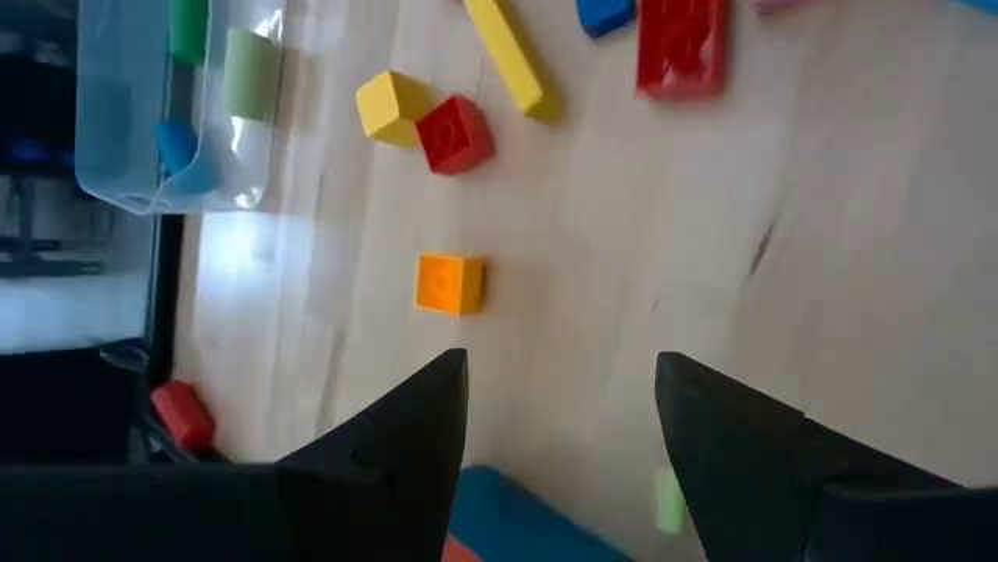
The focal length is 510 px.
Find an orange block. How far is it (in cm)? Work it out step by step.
Location: (449, 281)
Edges: (415, 284), (485, 284)
Size in the image = 485 − 415 = 70 px
Actual size ≈ 4.0 cm
Distance from the camera = focal length × actual size / size in the image = 510 × 4.0 / 70 = 29.1 cm
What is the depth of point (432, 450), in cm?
7.5
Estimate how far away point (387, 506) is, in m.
0.058
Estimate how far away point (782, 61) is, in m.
0.205
